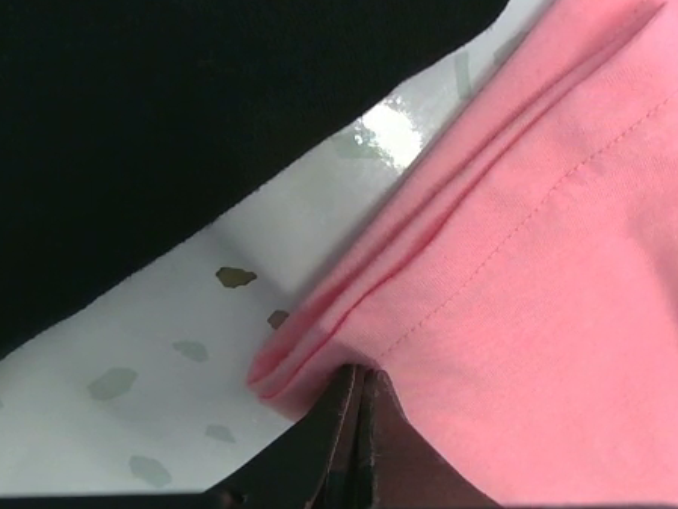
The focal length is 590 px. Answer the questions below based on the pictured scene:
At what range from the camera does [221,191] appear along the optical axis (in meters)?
0.092

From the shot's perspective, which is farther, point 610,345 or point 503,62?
point 610,345

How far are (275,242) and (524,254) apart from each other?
64 millimetres

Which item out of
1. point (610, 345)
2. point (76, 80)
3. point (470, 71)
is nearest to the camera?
point (76, 80)

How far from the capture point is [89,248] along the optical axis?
0.293 ft

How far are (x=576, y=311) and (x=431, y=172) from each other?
5.9 cm

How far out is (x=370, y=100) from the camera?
0.317ft

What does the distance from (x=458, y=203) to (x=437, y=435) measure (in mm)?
67

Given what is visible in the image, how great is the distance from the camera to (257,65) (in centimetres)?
8.6

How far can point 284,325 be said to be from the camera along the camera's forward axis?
0.475 feet

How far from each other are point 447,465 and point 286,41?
6.6 cm

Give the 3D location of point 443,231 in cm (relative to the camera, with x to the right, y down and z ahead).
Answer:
(2.6, -0.5, 14.3)

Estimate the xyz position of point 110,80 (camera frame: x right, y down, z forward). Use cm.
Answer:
(-3.0, -2.3, 8.3)

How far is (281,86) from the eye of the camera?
0.089 metres

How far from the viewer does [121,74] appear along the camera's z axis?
8.3cm

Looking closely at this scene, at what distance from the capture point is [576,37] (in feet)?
0.448

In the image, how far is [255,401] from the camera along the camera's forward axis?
0.490ft

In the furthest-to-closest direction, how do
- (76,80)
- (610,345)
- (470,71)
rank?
(610,345) → (470,71) → (76,80)

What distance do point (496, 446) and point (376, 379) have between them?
61 millimetres

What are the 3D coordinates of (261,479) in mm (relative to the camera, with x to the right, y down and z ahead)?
(-10, 31, 80)

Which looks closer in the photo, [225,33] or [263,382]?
[225,33]

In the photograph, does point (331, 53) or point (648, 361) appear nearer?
point (331, 53)
